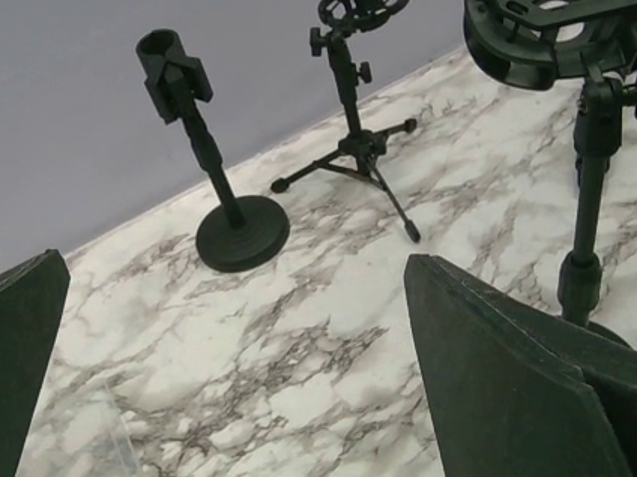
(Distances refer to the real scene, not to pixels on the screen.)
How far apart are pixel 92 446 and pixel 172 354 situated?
109mm

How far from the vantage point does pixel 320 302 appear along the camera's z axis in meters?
0.591

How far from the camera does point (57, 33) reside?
578 millimetres

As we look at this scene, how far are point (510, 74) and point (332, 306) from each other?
327 mm

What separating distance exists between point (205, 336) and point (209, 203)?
203 mm

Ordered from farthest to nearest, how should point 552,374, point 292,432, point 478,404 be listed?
point 292,432, point 478,404, point 552,374

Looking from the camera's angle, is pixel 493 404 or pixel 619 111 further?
pixel 619 111

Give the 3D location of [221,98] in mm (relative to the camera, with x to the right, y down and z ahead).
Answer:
(-121, -175, 718)

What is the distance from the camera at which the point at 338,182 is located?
70.7 cm

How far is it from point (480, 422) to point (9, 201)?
67.7 cm

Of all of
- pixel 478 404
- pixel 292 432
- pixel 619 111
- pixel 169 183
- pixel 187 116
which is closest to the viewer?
pixel 478 404

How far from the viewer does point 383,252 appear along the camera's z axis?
0.617 meters

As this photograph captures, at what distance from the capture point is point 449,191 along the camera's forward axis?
25.89 inches

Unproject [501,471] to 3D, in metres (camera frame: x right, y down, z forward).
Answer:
(0.028, 0.036, 0.097)

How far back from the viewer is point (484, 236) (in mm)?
604

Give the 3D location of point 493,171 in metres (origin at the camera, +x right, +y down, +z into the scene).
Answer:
(0.191, -0.075, 0.664)

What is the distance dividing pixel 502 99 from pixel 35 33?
553 millimetres

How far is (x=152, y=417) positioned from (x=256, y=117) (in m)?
0.397

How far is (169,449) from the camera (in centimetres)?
51.4

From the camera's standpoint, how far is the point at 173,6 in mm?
623

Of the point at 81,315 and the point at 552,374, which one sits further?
the point at 81,315

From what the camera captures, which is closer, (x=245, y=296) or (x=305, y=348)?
(x=305, y=348)

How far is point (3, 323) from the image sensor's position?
11.2 centimetres
